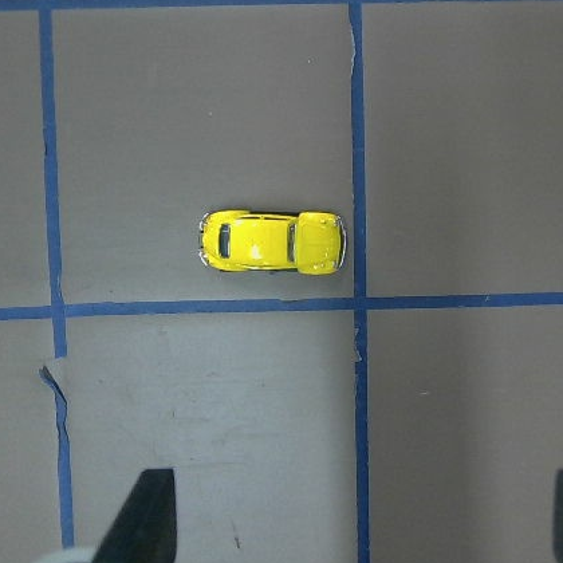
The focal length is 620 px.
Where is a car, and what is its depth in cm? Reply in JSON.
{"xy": [271, 241], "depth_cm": 47.1}
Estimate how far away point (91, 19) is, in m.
0.488
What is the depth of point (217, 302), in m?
0.502
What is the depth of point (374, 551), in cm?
51.4
